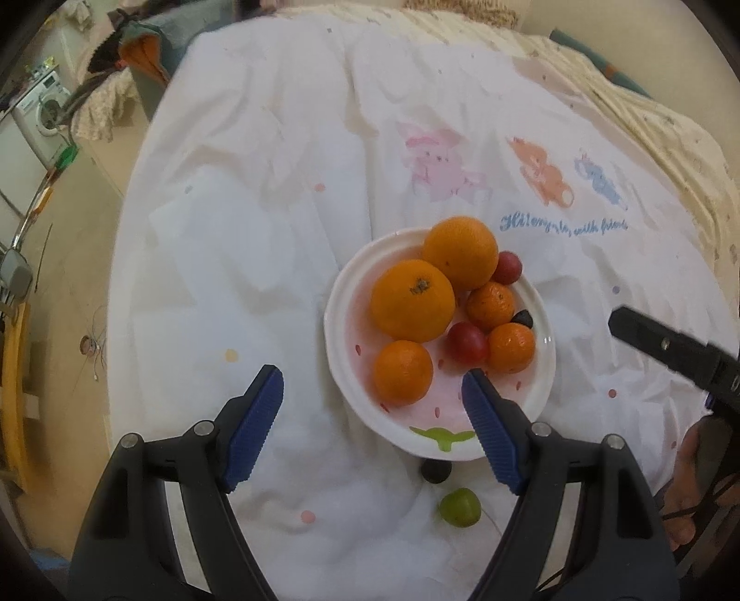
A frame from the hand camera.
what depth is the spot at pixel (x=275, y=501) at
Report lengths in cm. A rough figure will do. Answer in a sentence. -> It's roughly 15 cm from the lens.
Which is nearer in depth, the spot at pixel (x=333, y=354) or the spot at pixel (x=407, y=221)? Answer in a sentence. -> The spot at pixel (x=333, y=354) is closer to the camera.
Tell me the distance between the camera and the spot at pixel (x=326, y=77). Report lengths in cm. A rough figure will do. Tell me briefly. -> Roughly 35 cm from the viewpoint.
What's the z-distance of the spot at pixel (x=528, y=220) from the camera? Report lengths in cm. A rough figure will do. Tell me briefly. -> Roughly 27 cm.
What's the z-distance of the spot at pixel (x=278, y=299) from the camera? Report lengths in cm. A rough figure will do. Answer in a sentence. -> That's 21 cm.
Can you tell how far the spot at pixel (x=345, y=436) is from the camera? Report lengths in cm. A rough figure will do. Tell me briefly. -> Estimated at 18 cm.
